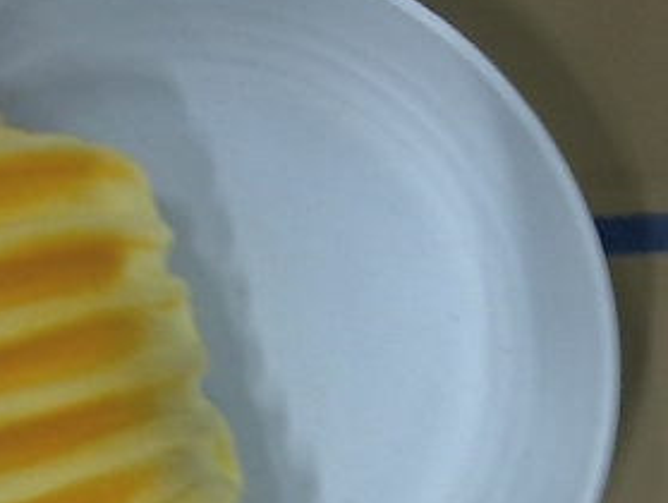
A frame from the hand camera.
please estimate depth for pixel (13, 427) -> ~23.3 cm
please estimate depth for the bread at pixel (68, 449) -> ~23.4 cm
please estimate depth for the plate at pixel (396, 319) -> ~27.1 cm
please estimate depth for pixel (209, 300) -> ~27.5 cm
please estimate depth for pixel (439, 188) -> ~26.5 cm
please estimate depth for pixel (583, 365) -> ~25.0 cm
